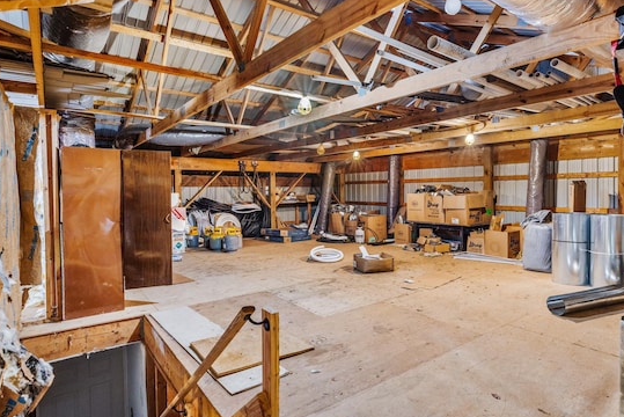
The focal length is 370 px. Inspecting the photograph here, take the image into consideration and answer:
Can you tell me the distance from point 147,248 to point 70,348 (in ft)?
4.58

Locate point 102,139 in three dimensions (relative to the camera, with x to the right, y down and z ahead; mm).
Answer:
(-4347, -1434, 8004)

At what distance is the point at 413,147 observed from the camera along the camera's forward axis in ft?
24.1

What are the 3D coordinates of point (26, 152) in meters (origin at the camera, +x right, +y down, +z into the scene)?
(-2.16, -0.42, 2.95)

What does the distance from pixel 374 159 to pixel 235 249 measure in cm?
430

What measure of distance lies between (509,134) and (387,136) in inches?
80.7

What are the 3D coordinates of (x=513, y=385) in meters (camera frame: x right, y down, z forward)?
(1.16, 1.01, 2.06)

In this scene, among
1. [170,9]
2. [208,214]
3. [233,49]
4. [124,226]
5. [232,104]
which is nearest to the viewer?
[233,49]

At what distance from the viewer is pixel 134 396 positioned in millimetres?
4534

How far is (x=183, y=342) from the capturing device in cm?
285

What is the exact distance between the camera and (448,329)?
2.91m

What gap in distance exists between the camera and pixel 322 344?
273cm

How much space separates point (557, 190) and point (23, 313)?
7.40 metres

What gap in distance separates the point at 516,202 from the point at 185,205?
7106mm

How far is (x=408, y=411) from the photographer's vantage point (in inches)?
73.2

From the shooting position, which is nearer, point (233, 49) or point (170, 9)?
point (233, 49)

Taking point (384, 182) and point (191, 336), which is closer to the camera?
point (191, 336)

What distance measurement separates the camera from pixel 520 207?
6.59 metres

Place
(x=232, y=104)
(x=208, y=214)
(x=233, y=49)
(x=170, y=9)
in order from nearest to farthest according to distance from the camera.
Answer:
1. (x=233, y=49)
2. (x=170, y=9)
3. (x=232, y=104)
4. (x=208, y=214)

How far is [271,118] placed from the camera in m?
7.15

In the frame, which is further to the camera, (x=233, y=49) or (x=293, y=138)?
(x=293, y=138)

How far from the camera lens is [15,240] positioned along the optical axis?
266cm

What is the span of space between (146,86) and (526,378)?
17.2 feet
